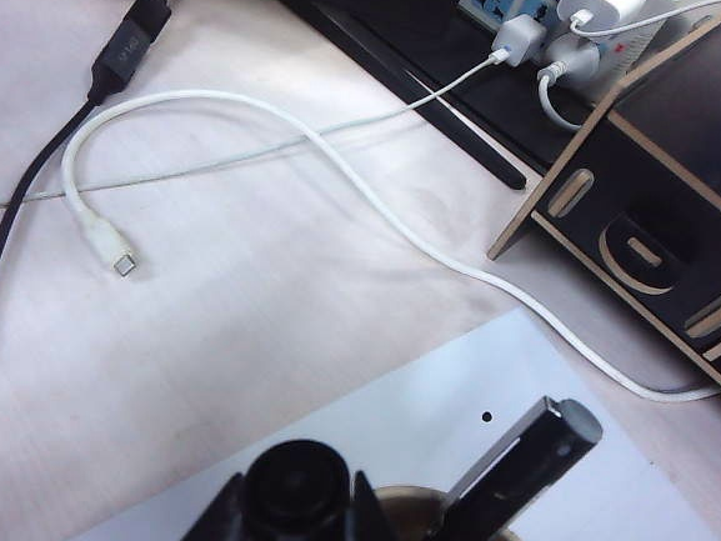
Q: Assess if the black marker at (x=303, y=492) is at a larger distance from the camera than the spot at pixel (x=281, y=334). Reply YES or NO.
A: NO
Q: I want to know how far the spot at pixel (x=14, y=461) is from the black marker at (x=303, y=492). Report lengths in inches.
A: Roughly 6.4 in in a straight line.
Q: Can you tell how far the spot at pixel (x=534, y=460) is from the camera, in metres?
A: Its depth is about 0.121 m.
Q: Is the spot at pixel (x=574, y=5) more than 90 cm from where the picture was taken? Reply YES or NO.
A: NO
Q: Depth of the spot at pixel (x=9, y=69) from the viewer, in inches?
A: The depth is 12.2 in.
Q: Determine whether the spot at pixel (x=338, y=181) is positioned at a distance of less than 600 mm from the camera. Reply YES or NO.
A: YES
